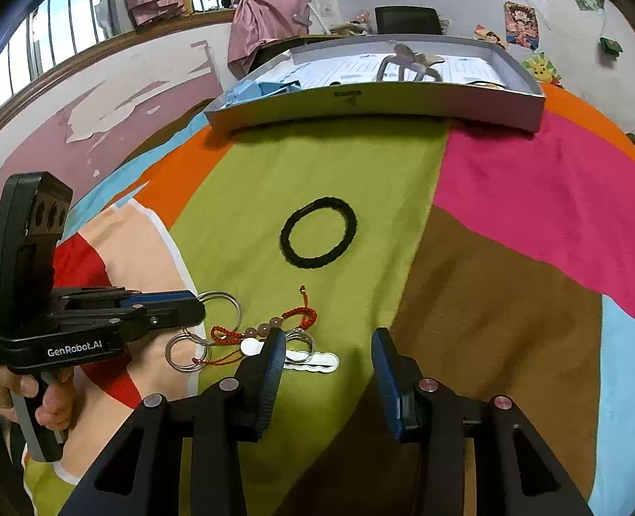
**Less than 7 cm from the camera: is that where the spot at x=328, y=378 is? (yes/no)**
No

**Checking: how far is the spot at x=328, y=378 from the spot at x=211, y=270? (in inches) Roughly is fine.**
5 in

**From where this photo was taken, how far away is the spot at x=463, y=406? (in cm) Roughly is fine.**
6 cm

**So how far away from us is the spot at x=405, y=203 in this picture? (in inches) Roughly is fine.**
7 in

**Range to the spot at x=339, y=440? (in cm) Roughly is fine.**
10 cm

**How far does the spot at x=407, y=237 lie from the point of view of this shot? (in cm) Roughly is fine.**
16 cm

